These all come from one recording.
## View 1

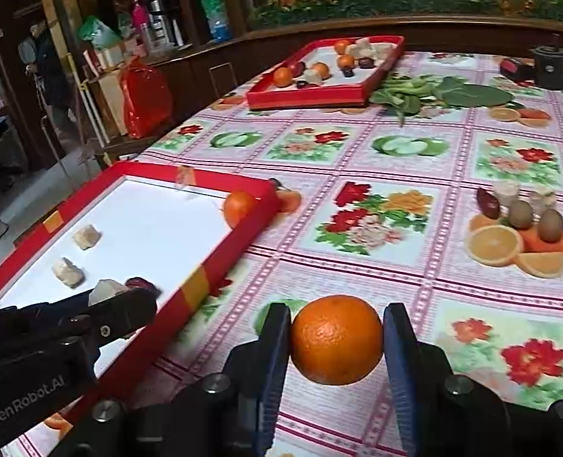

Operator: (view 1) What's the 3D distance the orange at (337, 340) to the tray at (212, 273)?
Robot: ~173 mm.
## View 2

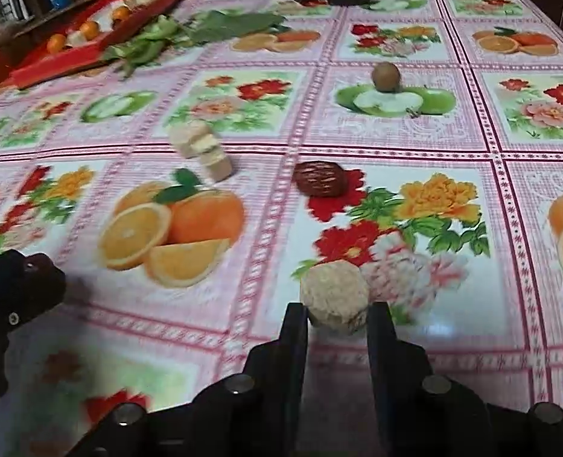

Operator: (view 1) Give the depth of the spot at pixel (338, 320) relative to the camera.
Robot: ~103 mm.
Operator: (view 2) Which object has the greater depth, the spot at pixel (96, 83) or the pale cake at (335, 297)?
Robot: The spot at pixel (96, 83).
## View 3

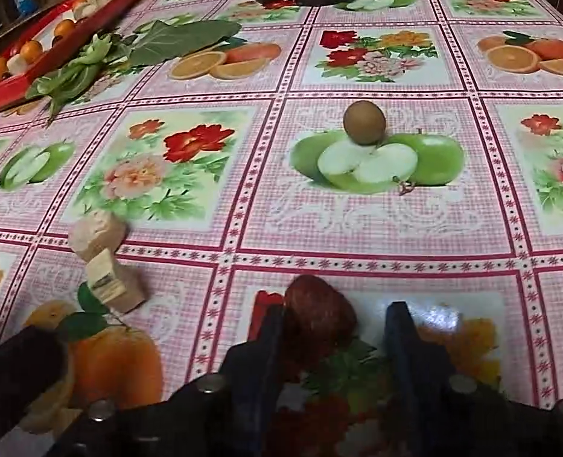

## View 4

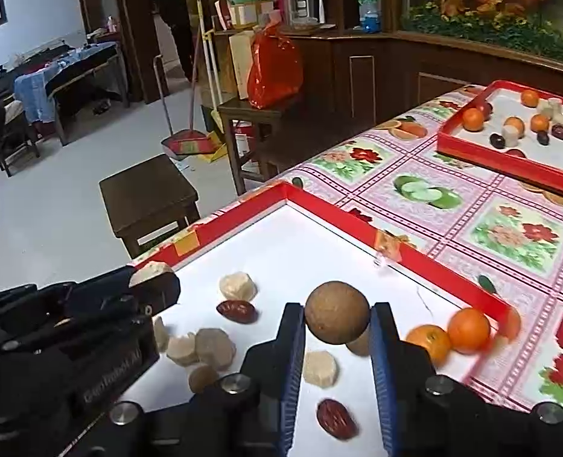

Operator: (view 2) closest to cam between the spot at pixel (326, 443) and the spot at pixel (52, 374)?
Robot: The spot at pixel (326, 443).
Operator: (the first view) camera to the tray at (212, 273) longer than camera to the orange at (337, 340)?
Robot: Yes.
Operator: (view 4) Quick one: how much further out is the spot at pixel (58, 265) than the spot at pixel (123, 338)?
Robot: ~1442 mm.
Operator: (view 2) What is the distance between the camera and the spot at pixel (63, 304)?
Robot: ~160 mm.
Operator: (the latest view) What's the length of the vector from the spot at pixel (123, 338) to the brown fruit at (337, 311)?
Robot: ~77 mm.
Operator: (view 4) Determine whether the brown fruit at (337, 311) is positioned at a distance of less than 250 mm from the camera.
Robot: Yes.
